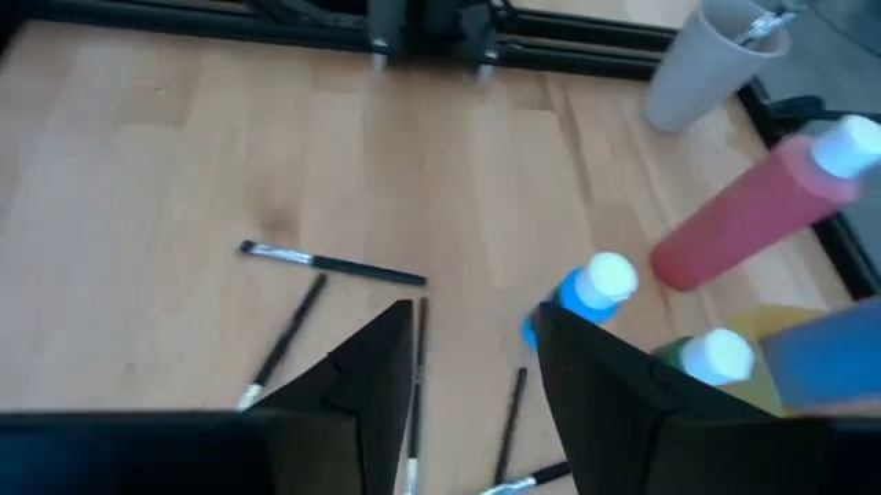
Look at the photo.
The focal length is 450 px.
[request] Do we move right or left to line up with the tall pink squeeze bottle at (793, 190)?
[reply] right
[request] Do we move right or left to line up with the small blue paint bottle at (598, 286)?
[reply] right
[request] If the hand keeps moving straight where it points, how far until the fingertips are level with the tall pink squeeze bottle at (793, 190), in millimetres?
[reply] ~158 mm
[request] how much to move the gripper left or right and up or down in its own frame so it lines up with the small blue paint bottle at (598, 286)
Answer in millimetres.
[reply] 74 mm right, 49 mm down
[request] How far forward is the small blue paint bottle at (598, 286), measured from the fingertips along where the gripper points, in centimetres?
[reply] ~12 cm
